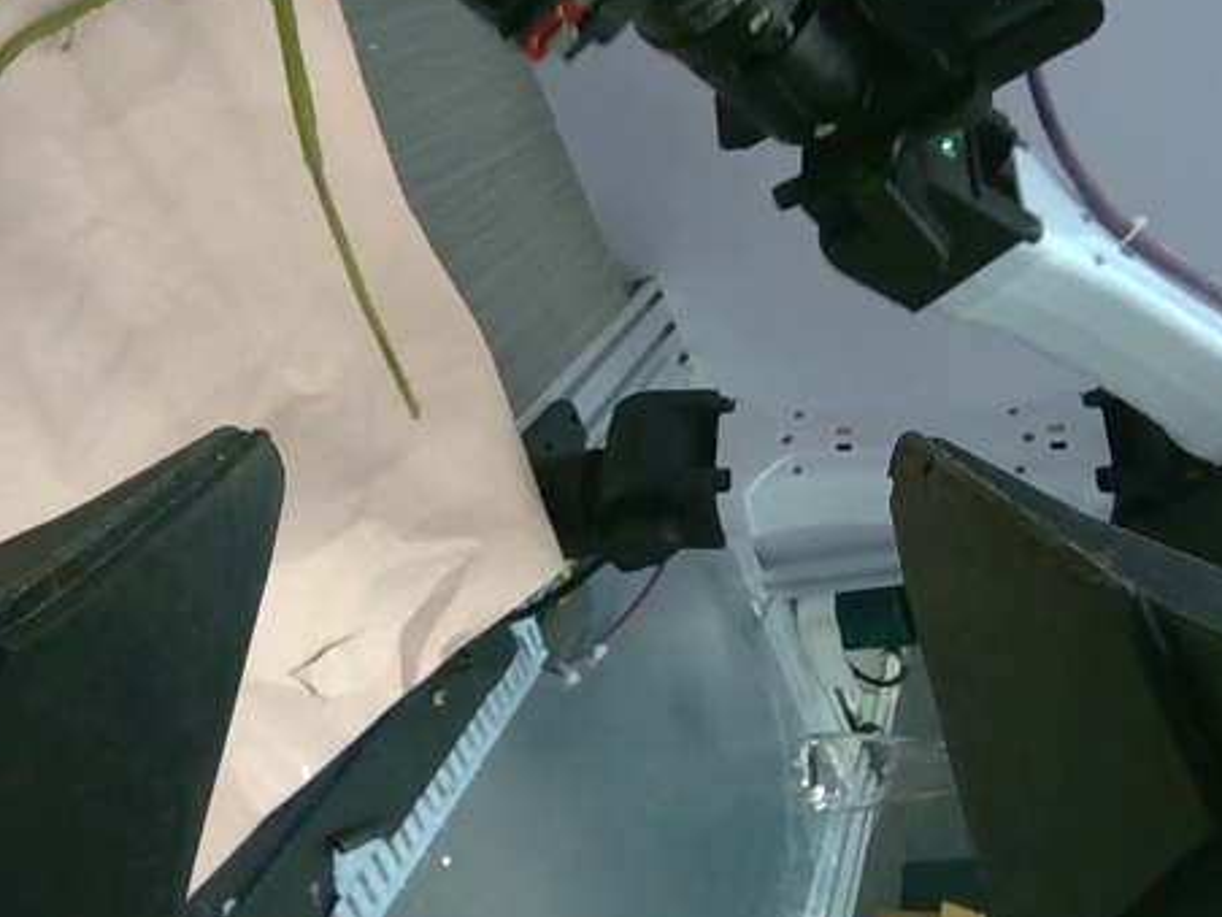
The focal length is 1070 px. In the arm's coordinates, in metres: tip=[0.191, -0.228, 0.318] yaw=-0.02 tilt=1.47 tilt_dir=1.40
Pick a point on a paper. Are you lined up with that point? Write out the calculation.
Paper: pixel (166, 293)
Where the gripper would land if lowered straight down: left of the picture
Offset right in the picture ≈ 0.121 m
Offset up in the picture ≈ 0.179 m
Picture right, in the arm's axes = (cos(yaw), sin(yaw)) = (cos(-0.02), sin(-0.02)) = (1.000, -0.020)
Picture up, in the arm's axes = (-sin(yaw), cos(yaw)) = (0.020, 1.000)
Move = offset right × picture right + offset up × picture up = 0.121 × (1.000, -0.020) + 0.179 × (0.020, 1.000) = (0.125, 0.177) m
Goal = tip + move = (0.191, -0.228) + (0.125, 0.177) = (0.316, -0.051) m
Length of the move = √(0.125² + 0.177²) = 0.217 m
Lined up (within 0.02 m)? 0.217 ≥ 0.02, so no
